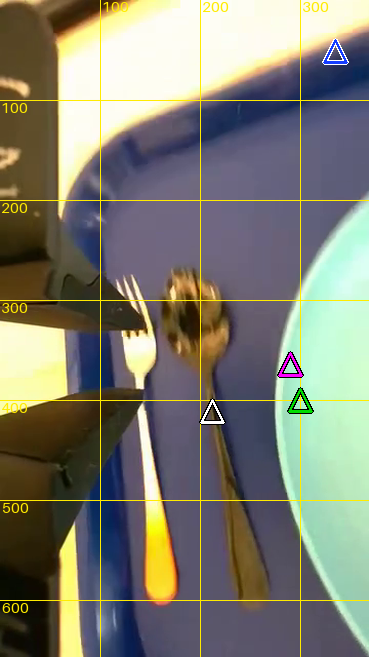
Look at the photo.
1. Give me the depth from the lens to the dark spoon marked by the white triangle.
17.7 cm
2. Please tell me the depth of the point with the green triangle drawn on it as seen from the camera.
15.2 cm
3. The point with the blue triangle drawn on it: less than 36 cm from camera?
Yes
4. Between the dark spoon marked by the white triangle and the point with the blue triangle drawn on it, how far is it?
21.1 cm
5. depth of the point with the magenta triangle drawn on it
14.8 cm
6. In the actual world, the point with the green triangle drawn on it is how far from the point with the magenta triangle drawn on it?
1.9 cm
